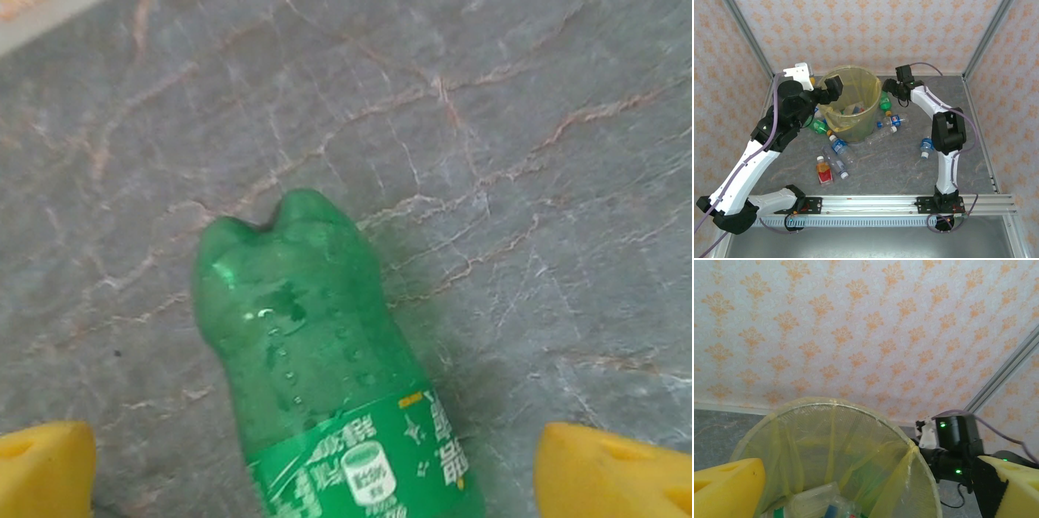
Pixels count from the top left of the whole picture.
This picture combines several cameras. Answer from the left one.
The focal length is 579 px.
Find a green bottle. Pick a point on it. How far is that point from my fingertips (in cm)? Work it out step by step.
Where the fingertips would meet: at (316, 449), depth ≈ 9.3 cm
Green bottle: at (308, 356), depth ≈ 15.9 cm
Forward = object depth − fingertip depth = 15.9 − 9.3 = 6.6 cm
Right of the fingertips ≈ -0.2 cm
Down from the fingertips ≈ -0.1 cm
Total distance = √(forward² + right² + down²) = √(6.6² + (-0.2)² + (-0.1)²) = 6.6 cm
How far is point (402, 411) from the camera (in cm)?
15.3
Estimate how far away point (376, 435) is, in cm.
14.8
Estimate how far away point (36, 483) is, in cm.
7.5
